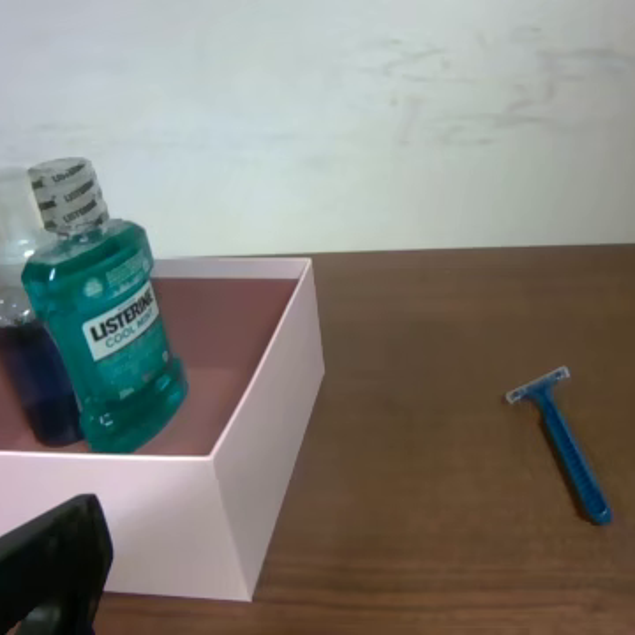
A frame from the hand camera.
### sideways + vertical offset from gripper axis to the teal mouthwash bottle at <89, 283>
Move 15.7 centimetres left and 3.8 centimetres down.

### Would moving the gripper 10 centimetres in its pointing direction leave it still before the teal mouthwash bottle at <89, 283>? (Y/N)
Y.

